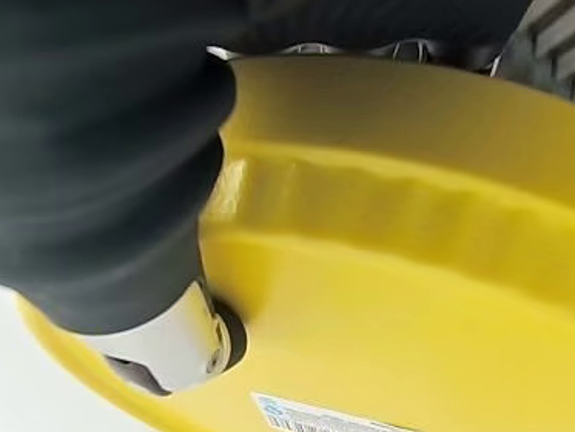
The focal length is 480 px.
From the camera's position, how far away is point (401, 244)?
81 millimetres

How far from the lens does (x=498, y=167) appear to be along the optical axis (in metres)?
0.08

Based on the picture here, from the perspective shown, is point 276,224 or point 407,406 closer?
point 276,224

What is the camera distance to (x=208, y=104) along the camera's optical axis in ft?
0.21

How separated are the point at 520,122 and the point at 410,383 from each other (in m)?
0.08

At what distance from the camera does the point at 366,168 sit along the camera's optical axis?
0.09m

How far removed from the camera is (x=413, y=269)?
0.263 feet

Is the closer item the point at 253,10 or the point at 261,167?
the point at 253,10

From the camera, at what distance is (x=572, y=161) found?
0.267 ft

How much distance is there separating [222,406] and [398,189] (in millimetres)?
141

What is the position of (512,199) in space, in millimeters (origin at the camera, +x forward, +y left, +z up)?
(79, -37, 3)

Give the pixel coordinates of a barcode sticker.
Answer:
(339, 431)

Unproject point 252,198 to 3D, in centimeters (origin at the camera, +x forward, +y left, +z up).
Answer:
(9.4, 0.7, 0.3)

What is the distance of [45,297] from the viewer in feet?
0.22

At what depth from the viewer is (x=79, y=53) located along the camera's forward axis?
50 mm

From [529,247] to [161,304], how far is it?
6.1 cm

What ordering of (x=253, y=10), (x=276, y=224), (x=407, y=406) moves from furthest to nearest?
1. (x=407, y=406)
2. (x=276, y=224)
3. (x=253, y=10)

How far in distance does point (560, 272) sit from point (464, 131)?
28mm
